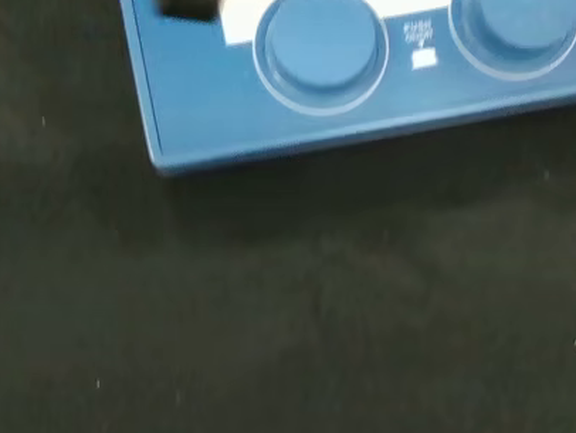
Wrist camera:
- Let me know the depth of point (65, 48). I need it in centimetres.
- I'd estimate 30.2 cm.
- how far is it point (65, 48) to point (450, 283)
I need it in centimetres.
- It's about 15.3 cm.
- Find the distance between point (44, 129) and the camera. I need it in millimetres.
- 293 mm, roughly.
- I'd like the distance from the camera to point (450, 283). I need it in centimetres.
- Around 27.1 cm.
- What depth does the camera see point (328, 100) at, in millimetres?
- Around 257 mm.
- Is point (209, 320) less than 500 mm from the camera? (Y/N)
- Y
